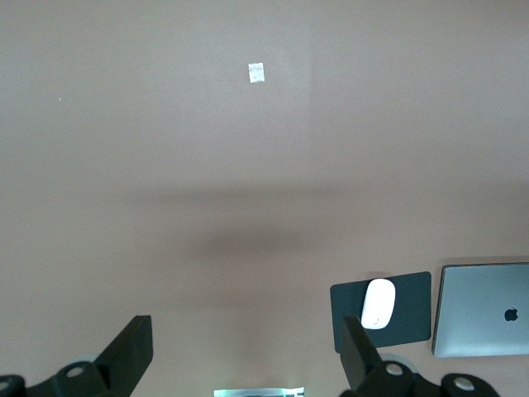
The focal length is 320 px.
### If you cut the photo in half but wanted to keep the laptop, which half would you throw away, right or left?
left

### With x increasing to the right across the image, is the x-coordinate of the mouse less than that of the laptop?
yes

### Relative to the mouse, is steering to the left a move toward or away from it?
away from

